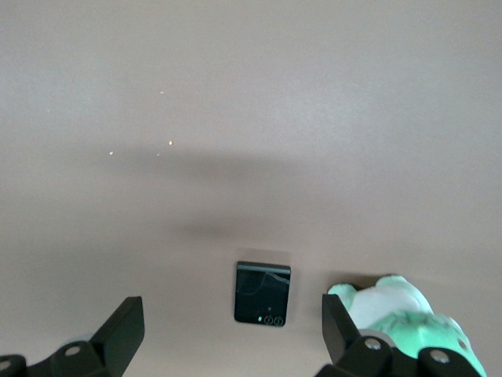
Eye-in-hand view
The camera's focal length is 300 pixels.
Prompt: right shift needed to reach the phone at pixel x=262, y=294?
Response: Yes

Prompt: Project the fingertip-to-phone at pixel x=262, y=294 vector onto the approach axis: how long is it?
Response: 22.3 cm

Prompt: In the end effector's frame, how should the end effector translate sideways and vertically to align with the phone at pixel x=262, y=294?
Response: 2.5 cm to the right, 10.4 cm down

